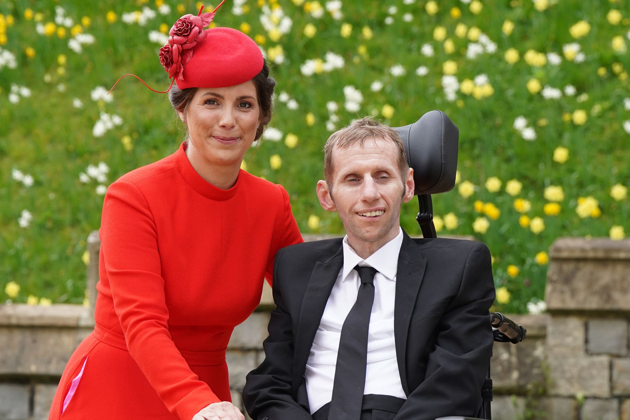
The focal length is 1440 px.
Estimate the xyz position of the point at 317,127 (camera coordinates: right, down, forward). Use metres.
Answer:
(0.01, -0.53, 9.27)

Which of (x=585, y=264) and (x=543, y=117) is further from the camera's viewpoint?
(x=543, y=117)

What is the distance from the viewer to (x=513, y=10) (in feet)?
32.8

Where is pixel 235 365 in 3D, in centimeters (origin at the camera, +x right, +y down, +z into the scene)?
(-40, 79, 729)

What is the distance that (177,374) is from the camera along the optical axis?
4.10 meters

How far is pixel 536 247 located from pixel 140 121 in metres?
3.39

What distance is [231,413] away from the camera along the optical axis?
4.02 meters

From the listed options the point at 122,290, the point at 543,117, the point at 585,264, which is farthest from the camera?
the point at 543,117

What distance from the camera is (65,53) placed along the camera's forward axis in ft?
36.2

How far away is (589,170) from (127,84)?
13.1ft

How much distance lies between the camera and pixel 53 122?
1024 cm

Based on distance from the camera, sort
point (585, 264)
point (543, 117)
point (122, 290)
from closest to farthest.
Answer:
point (122, 290) < point (585, 264) < point (543, 117)

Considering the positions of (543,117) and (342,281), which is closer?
(342,281)

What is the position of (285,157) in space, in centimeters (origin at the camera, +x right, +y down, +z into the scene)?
(-19, -33, 909)

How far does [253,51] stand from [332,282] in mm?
812

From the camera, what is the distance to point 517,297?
24.4 ft

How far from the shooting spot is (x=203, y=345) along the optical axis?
487 centimetres

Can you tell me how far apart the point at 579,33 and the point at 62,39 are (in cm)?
414

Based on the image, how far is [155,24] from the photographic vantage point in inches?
431

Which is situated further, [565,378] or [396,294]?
[565,378]

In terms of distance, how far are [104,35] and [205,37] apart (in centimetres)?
669

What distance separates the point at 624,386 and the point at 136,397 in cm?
293

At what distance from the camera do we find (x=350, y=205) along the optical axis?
4.63 metres
